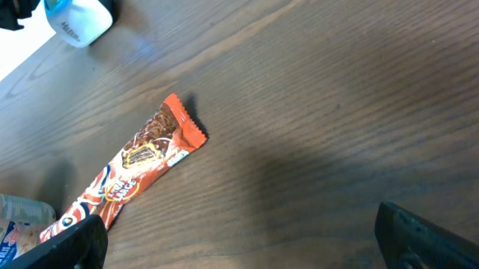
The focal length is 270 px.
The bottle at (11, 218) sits 24 centimeters from the gripper's fingertips.
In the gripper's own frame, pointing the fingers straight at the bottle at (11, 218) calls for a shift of 20 centimeters left and 9 centimeters down.
